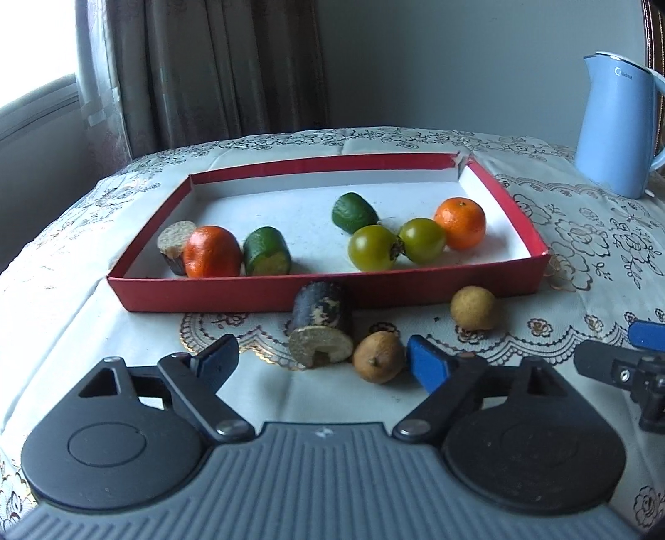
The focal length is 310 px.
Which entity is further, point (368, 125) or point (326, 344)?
point (368, 125)

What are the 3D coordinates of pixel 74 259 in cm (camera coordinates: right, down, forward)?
(-29.1, -0.5, 27.4)

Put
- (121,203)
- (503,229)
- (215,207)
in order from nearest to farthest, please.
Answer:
(503,229), (215,207), (121,203)

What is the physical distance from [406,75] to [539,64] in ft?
1.628

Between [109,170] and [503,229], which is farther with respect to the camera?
[109,170]

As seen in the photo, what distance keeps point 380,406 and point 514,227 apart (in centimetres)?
17.9

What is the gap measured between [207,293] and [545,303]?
0.229m

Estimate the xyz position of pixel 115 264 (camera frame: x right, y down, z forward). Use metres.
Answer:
(-0.157, 0.000, 0.196)

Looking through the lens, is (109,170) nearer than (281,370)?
No

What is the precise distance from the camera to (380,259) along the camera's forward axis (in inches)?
7.76

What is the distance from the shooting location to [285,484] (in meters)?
0.045

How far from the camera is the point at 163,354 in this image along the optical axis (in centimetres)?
17.3

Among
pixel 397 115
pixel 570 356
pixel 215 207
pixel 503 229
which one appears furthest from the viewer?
pixel 397 115

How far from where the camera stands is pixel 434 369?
107 millimetres

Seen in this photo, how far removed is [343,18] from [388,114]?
440mm

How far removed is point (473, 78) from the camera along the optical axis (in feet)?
2.725

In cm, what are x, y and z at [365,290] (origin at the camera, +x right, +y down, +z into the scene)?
(2.3, 1.5, 17.4)

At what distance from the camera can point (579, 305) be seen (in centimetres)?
16.9

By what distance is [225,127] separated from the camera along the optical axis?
31.67 inches

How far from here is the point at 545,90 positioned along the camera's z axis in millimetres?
714

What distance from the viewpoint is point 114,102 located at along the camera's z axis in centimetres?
52.5

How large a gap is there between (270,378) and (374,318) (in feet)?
0.232

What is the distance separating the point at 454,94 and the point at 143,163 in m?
0.986
